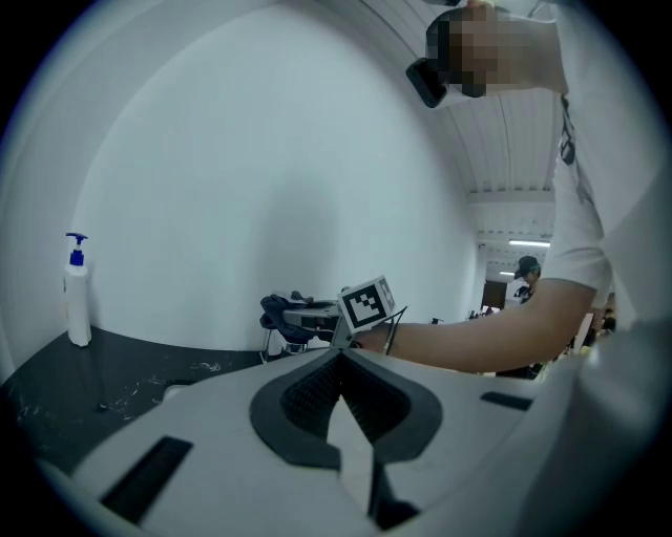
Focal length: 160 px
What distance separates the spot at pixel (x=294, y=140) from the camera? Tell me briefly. Around 0.38m.
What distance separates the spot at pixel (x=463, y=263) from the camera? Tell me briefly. Around 1.84m.
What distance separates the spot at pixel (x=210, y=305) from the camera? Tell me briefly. Around 0.31m.
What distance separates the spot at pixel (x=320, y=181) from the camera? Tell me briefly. Around 0.45m.
